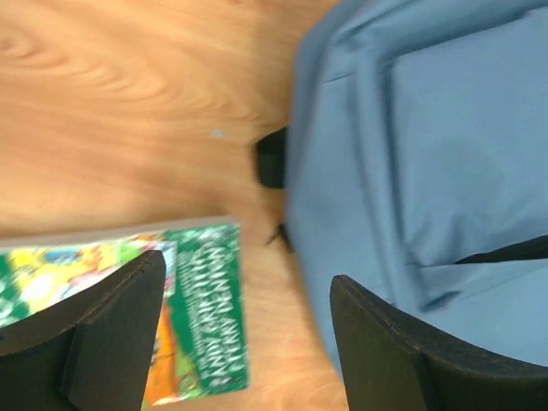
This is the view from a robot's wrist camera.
If you swept your gaze across the photo from one side edge to the other, which edge, right or left, should you start from to reach the bag fabric at pixel (461, 150) as late as possible? -> Left
If x were measured leftward from the right edge, which of the bag fabric at pixel (461, 150) and the image centre would have the higher x, the centre or the object? -> The centre
